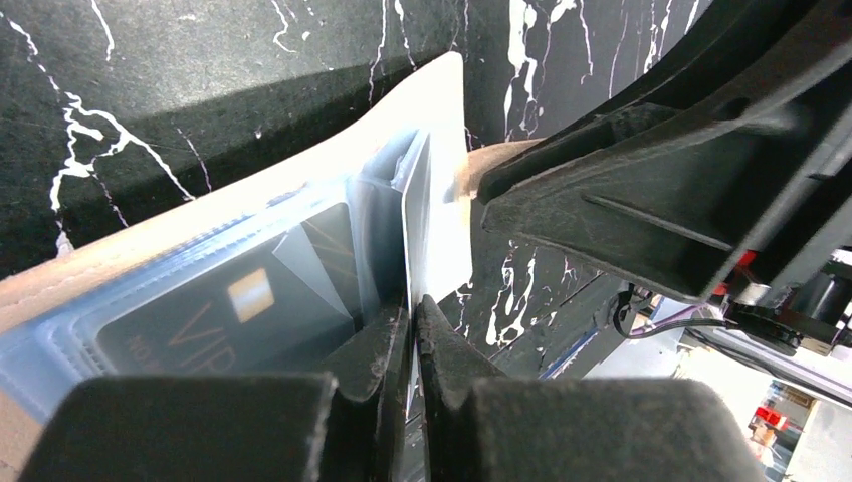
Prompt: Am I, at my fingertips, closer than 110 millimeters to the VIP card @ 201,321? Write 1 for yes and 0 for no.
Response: 1

